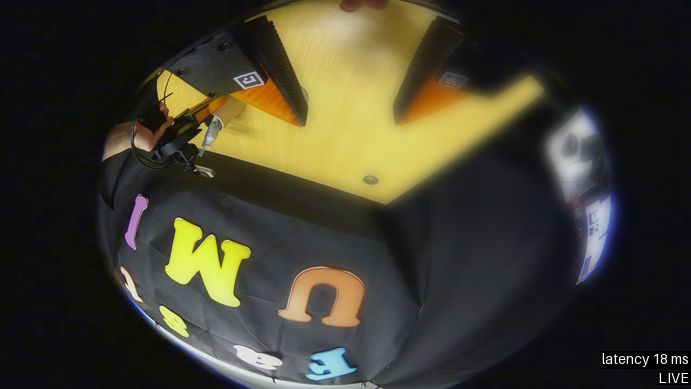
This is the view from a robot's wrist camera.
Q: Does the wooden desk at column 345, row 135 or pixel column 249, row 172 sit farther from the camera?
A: pixel column 249, row 172
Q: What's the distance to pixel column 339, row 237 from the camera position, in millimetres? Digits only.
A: 588
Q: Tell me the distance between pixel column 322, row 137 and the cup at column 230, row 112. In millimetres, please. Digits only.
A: 257
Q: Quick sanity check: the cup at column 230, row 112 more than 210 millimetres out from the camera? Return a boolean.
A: true
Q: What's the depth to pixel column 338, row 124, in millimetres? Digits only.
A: 381
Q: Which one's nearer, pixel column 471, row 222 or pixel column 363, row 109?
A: pixel column 363, row 109
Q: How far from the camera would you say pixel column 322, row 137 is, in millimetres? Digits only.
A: 436
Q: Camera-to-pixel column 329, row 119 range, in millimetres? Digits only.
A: 372
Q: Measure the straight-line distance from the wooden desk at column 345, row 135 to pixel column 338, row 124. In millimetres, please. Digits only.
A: 40
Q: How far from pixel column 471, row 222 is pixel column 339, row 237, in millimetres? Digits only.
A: 514
